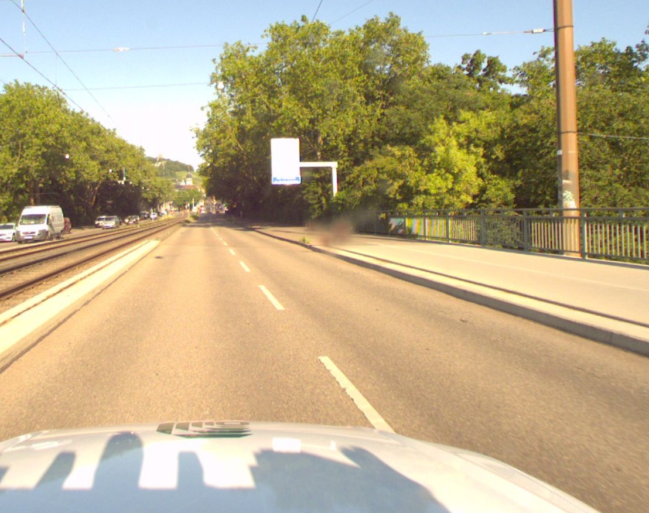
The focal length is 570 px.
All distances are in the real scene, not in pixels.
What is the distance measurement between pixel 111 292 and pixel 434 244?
13411 mm

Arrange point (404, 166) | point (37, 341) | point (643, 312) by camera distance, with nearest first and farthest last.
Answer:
1. point (37, 341)
2. point (643, 312)
3. point (404, 166)

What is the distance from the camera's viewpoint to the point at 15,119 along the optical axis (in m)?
48.2

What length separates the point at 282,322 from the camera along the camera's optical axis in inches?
313

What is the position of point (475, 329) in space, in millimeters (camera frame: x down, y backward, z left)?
(884, -7932, -1801)

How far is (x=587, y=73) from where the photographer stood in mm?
33209

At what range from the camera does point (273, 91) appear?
44.0 meters

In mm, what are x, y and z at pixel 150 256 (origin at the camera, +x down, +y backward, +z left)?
(28, -20260, 6489)

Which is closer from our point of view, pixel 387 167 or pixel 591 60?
pixel 387 167

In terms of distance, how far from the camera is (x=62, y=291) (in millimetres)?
9526

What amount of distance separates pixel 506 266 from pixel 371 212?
62.9 ft

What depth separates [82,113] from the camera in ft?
218

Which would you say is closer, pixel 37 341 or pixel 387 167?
pixel 37 341

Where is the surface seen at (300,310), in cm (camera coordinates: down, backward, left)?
(82, -903, 43)

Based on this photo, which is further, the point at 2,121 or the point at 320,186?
the point at 2,121

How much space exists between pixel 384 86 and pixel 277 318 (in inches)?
1416

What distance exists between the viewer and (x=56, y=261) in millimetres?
17426

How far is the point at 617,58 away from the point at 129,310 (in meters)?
34.3

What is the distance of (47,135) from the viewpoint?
50388mm

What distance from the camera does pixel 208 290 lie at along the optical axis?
1126 centimetres

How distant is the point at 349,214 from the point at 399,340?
1231 inches

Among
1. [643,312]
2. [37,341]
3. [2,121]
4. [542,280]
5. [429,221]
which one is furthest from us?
[2,121]

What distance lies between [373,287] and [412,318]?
133 inches
